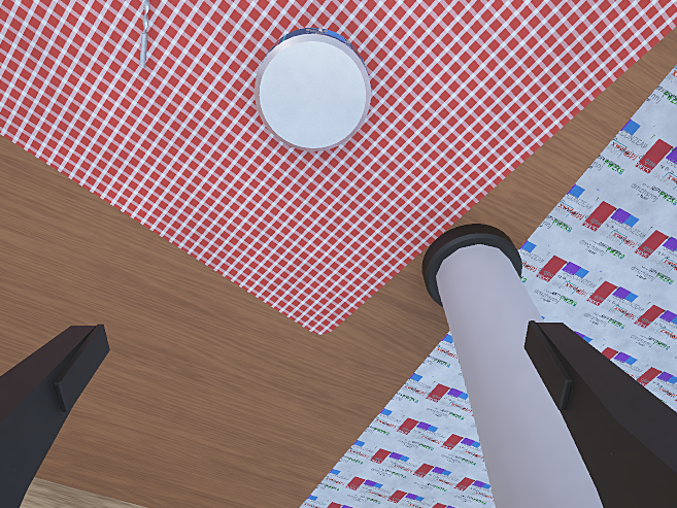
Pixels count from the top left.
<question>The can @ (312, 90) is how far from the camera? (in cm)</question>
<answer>36.2 cm</answer>
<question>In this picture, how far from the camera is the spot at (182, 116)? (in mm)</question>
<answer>406 mm</answer>
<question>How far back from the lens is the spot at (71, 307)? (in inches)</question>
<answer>20.1 in</answer>
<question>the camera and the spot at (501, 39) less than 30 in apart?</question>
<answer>Yes</answer>
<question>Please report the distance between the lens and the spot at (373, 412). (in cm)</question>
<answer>60.3 cm</answer>
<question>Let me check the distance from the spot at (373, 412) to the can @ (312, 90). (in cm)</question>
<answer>39.3 cm</answer>
